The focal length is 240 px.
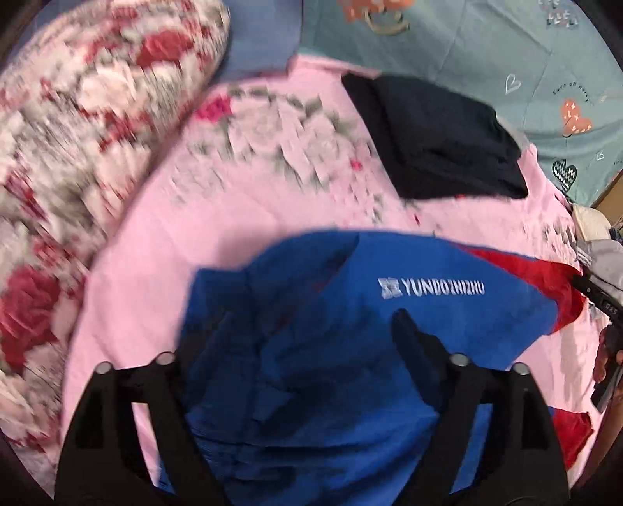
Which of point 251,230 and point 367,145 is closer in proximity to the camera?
point 251,230

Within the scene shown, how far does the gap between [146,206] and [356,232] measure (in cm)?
19.1

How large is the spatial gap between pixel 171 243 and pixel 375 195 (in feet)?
0.647

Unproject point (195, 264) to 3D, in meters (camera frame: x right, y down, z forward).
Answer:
(-0.090, 0.013, 0.172)

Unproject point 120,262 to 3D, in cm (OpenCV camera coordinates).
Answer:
(-16.2, 1.3, 15.5)

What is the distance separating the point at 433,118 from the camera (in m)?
0.221

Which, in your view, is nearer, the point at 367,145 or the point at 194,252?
the point at 194,252

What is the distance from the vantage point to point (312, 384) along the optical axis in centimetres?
13.6

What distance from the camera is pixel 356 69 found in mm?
314

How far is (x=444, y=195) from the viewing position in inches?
9.91

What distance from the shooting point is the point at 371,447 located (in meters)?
0.115

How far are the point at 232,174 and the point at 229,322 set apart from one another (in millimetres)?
162

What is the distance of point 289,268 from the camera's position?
0.164 meters

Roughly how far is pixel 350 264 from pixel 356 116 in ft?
0.726

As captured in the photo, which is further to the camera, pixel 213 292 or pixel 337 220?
pixel 337 220

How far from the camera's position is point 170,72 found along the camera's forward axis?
16.6 cm

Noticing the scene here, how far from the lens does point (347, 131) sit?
0.865 feet

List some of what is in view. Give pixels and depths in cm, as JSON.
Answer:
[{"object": "pants", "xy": [312, 350], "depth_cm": 14.5}, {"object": "pink bed sheet", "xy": [156, 234], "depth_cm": 17.5}]
